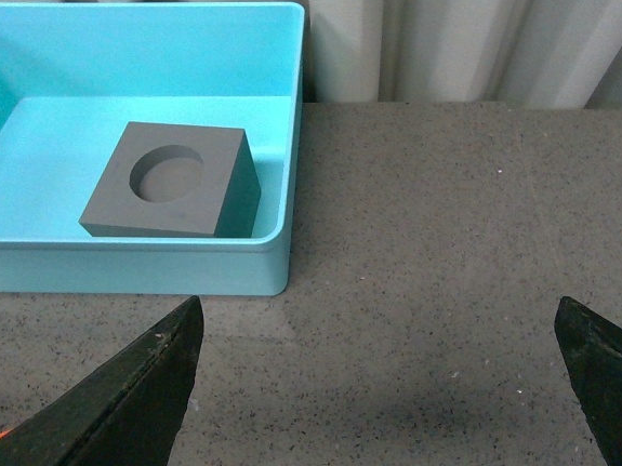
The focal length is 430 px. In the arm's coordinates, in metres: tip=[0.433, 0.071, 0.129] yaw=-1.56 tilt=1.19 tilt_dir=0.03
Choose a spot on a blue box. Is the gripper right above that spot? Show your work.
Blue box: pixel (78, 71)
Where the gripper would land: (362, 457)
Error right in the image ≈ -0.271 m
Error up in the image ≈ 0.326 m
Image right, in the arm's axes = (cos(yaw), sin(yaw)) = (cos(-1.56), sin(-1.56)) = (0.011, -1.000)
Image up, in the arm's axes = (-sin(yaw), cos(yaw)) = (1.000, 0.011)
Move = error right × image right + error up × image up = -0.271 × (0.011, -1.000) + 0.326 × (1.000, 0.011) = (0.323, 0.275) m
Target = tip + move = (0.433, 0.071) + (0.323, 0.275) = (0.756, 0.346) m
Distance to move = √(0.323² + 0.275²) = 0.424 m
Lined up (within 0.02 m)? 0.424 ≥ 0.02, so no
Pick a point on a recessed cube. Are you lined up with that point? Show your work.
Recessed cube: pixel (174, 180)
Where the gripper would land: (362, 457)
Error right in the image ≈ -0.126 m
Error up in the image ≈ 0.158 m
Image right, in the arm's axes = (cos(yaw), sin(yaw)) = (cos(-1.56), sin(-1.56)) = (0.011, -1.000)
Image up, in the arm's axes = (-sin(yaw), cos(yaw)) = (1.000, 0.011)
Move = error right × image right + error up × image up = -0.126 × (0.011, -1.000) + 0.158 × (1.000, 0.011) = (0.157, 0.128) m
Target = tip + move = (0.433, 0.071) + (0.157, 0.128) = (0.590, 0.199) m
Distance to move = √(0.157² + 0.128²) = 0.203 m
Lined up (within 0.02 m)? 0.203 ≥ 0.02, so no
